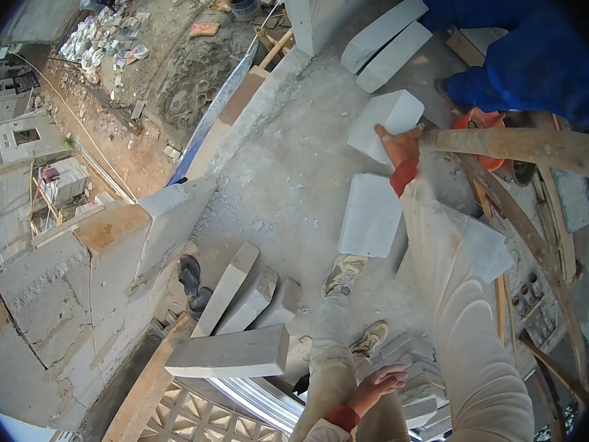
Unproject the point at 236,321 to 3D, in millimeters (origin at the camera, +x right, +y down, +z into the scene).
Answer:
(-239, 417, 856)

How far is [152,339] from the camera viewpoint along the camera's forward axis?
1.23 meters

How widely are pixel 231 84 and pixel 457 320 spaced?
3.58m

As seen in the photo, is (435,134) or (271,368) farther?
(271,368)

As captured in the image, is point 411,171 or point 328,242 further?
point 328,242

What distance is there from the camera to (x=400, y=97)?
0.46 metres

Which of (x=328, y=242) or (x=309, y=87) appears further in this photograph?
(x=328, y=242)

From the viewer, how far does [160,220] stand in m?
0.51

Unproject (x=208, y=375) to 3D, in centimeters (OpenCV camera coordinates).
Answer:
(-35.1, 62.6, 71.7)

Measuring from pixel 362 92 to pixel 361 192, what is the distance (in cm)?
37.1

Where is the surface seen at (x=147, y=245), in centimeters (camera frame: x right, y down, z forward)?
(-38.7, 6.1, 50.3)

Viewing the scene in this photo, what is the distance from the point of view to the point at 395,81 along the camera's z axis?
67.0cm

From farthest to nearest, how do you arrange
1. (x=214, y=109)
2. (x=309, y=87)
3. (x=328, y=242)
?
(x=214, y=109) > (x=328, y=242) > (x=309, y=87)

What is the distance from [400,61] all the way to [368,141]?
0.974ft

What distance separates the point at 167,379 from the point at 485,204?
70.83 inches

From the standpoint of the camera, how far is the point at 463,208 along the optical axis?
79.5cm

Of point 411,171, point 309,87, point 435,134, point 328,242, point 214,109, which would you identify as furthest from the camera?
point 214,109

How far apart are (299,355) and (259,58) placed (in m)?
2.31

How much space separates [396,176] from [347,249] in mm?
457

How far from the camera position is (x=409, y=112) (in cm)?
46.5

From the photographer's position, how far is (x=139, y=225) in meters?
0.41

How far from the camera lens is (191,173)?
6.233 ft

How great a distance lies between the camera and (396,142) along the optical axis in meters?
0.42
